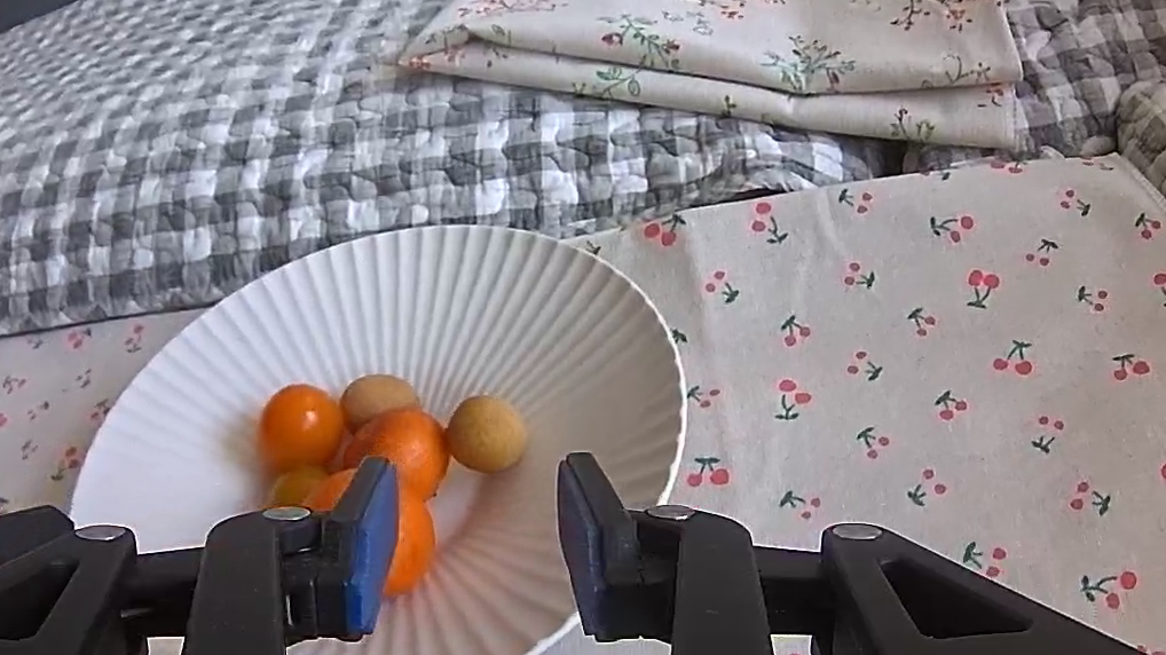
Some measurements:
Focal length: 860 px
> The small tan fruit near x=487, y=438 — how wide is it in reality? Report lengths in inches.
1.1 in
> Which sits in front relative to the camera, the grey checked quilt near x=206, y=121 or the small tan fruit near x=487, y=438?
The small tan fruit
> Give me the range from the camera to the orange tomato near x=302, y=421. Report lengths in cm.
28.7 cm
